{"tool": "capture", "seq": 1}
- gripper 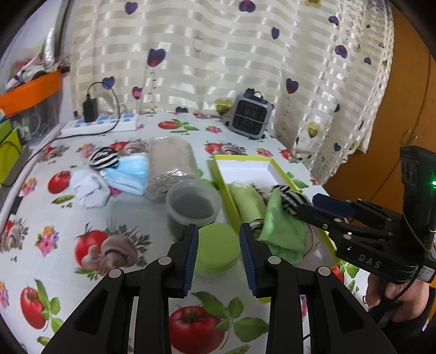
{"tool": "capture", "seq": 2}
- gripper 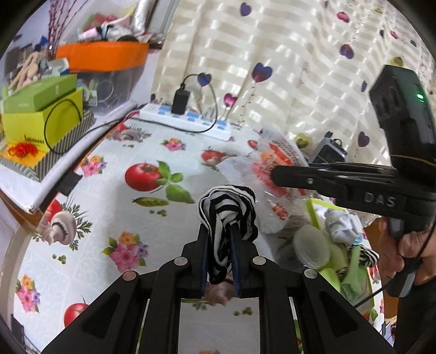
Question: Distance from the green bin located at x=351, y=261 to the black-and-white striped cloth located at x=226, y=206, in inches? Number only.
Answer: 10.2

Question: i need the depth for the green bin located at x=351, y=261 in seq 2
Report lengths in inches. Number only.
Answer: 7.5

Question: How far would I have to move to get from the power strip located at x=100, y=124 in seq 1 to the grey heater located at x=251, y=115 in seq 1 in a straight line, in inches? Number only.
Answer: 17.7

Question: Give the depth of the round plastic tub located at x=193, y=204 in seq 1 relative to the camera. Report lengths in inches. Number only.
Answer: 8.0

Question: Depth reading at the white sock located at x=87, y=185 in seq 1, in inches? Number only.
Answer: 7.9

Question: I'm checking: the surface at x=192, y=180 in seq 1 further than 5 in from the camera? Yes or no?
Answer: yes

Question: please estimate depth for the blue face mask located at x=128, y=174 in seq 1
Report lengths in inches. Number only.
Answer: 9.9

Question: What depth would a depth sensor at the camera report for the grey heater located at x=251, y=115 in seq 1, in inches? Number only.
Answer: 18.9

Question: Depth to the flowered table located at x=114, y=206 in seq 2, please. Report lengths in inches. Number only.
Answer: 8.3

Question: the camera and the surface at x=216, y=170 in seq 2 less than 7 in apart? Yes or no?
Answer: no

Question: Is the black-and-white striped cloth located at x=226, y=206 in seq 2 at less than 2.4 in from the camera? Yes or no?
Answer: no

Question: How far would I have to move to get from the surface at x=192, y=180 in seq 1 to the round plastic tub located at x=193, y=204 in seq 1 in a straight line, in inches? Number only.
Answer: 1.7

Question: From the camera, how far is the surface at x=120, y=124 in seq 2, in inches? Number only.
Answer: 13.9

